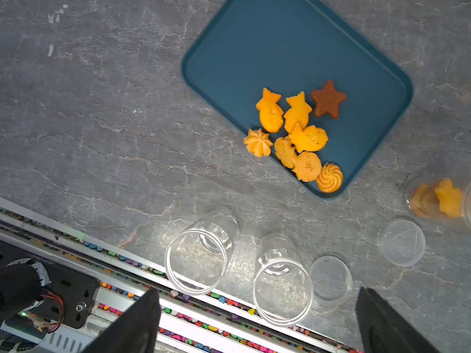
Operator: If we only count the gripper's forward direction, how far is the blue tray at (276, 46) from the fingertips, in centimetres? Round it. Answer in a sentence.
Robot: Projected onto the approach axis, the distance from the fingertips to the blue tray at (276, 46) comes to 34 cm.
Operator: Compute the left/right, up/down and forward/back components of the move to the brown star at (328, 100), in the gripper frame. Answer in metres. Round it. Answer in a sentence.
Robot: In gripper coordinates, the offset from the fingertips to the brown star at (328, 100) is 0.10 m right, 0.03 m up and 0.28 m forward.
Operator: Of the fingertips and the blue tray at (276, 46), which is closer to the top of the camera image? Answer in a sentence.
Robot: The blue tray at (276, 46) is closer to the top edge than the fingertips.
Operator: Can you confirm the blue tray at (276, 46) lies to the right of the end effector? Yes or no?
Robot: yes
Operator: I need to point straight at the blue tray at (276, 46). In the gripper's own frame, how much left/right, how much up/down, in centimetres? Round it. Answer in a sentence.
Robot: To center the blue tray at (276, 46) on the tool axis, the gripper moves 2 cm right and 9 cm up.
